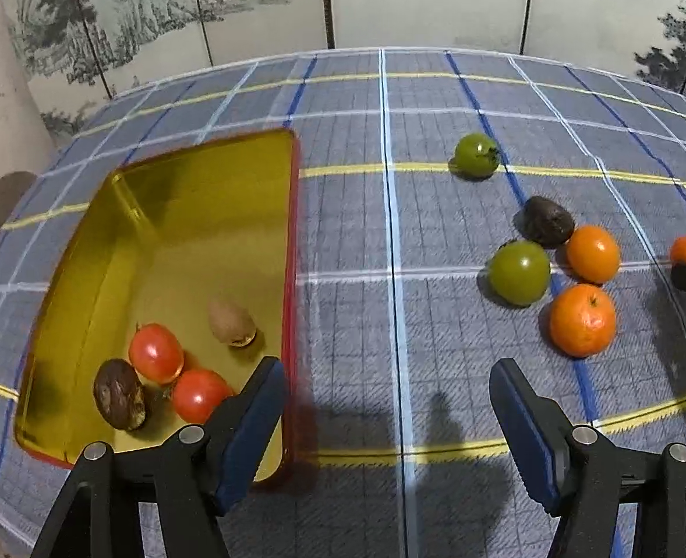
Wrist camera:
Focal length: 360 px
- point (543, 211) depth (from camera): 20.1 cm
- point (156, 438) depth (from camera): 17.1 cm
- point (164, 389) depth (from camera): 18.9 cm
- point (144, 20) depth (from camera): 84.4 cm
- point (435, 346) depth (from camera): 18.9 cm
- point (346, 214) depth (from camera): 25.9 cm
